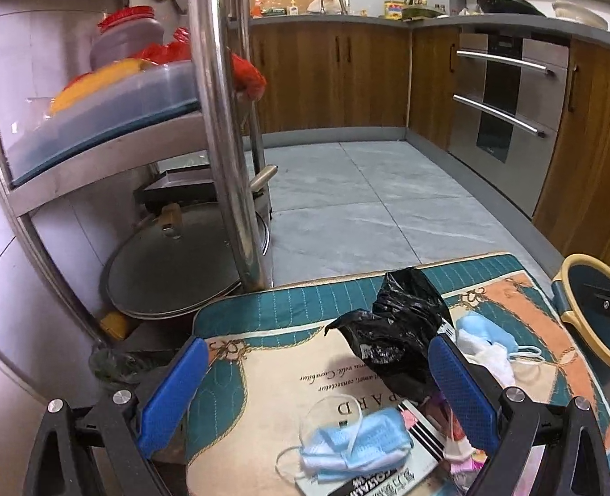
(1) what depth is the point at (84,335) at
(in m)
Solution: Roughly 0.367 m.
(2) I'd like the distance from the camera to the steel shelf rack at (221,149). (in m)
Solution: Roughly 0.239 m.
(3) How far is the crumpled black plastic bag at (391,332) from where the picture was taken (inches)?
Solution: Roughly 8.1 in.
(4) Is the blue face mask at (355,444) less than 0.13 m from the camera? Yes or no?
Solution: No.
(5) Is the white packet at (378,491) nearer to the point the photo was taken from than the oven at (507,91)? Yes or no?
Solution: Yes.
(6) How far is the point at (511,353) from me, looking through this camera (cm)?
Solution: Roughly 23.8 cm.
